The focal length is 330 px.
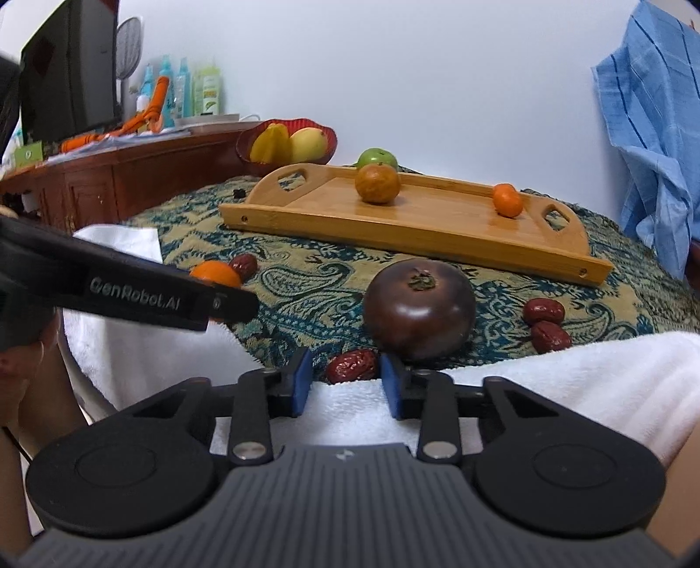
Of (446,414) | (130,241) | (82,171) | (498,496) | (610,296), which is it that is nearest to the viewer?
(498,496)

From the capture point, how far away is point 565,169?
663 millimetres

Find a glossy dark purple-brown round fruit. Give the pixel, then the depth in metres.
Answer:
[419, 308], 0.164 metres

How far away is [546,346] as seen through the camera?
0.172 metres

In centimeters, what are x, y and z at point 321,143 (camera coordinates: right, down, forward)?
(-5.1, -26.7, 60.7)

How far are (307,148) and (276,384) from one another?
1.905ft

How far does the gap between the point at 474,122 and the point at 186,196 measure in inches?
26.43

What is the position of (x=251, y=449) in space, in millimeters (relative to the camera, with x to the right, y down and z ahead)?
(-19, 35, 58)

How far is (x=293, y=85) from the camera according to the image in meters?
0.796

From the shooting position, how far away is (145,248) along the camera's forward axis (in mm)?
281

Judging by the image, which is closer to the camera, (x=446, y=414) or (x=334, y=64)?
(x=446, y=414)

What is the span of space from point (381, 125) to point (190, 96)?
0.529 meters

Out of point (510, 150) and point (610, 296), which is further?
point (510, 150)

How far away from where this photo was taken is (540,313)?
0.192 m

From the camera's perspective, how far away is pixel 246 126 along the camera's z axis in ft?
2.380

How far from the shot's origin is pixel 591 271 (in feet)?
0.753

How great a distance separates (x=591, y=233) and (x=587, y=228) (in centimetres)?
4.3

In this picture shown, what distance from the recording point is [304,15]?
2.260 feet
